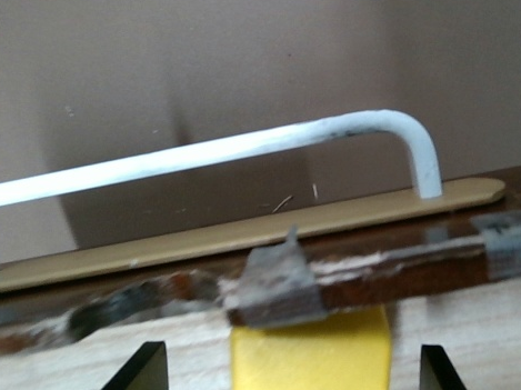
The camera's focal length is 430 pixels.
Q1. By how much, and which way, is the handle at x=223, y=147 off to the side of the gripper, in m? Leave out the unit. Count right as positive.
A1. -0.023

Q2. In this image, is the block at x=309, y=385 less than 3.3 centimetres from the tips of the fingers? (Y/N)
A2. Y

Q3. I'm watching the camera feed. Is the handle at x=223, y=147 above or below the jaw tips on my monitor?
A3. above

